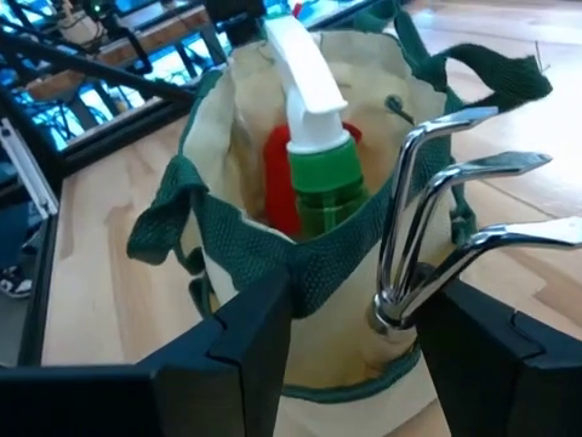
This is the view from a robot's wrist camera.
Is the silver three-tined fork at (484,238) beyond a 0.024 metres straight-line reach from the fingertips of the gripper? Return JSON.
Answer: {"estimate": true}
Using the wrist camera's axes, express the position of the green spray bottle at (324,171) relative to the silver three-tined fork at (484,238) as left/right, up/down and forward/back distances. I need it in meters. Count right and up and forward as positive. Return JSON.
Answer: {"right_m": -0.034, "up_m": 0.021, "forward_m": 0.061}
